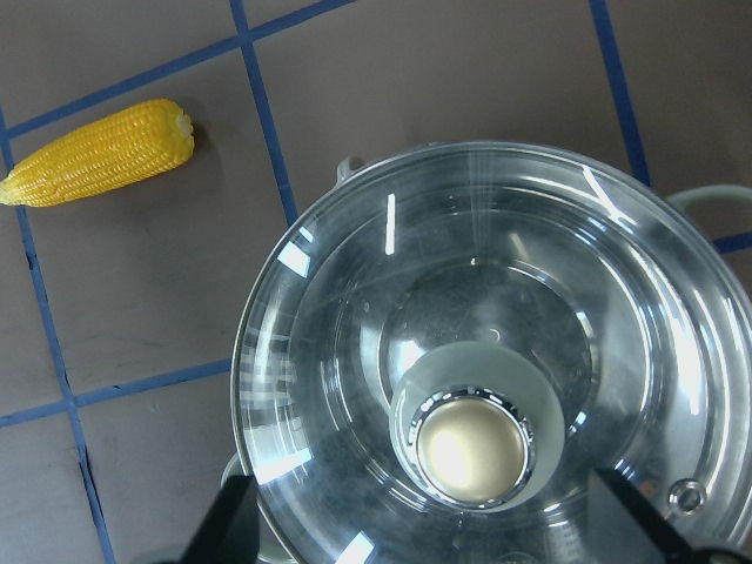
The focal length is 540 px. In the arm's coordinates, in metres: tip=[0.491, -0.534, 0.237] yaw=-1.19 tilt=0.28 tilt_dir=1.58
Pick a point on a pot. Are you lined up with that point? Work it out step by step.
Pot: pixel (489, 322)
Where the gripper would land: (437, 448)
Gap right in the picture ≈ 0.009 m
Gap up in the picture ≈ 0.033 m
Picture right, in the arm's axes = (cos(yaw), sin(yaw)) = (cos(-1.19), sin(-1.19)) = (0.372, -0.928)
Picture up, in the arm's axes = (-sin(yaw), cos(yaw)) = (0.928, 0.372)
Move = gap right · picture right + gap up · picture up = 0.009 · (0.372, -0.928) + 0.033 · (0.928, 0.372) = (0.034, 0.004) m
Goal = tip + move = (0.491, -0.534) + (0.034, 0.004) = (0.525, -0.530) m
Distance to move = √(0.034² + 0.004²) = 0.034 m
Lined up (within 0.02 m)? 0.034 ≥ 0.02, so no
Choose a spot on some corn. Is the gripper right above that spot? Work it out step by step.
Corn: pixel (145, 140)
Where the gripper would land: (437, 448)
Gap right in the picture ≈ -0.228 m
Gap up in the picture ≈ 0.163 m
Picture right, in the arm's axes = (cos(yaw), sin(yaw)) = (cos(-1.19), sin(-1.19)) = (0.372, -0.928)
Picture up, in the arm's axes = (-sin(yaw), cos(yaw)) = (0.928, 0.372)
Move = gap right · picture right + gap up · picture up = -0.228 · (0.372, -0.928) + 0.163 · (0.928, 0.372) = (0.066, 0.272) m
Goal = tip + move = (0.491, -0.534) + (0.066, 0.272) = (0.557, -0.262) m
Distance to move = √(0.066² + 0.272²) = 0.280 m
Lined up (within 0.02 m)? 0.280 ≥ 0.02, so no
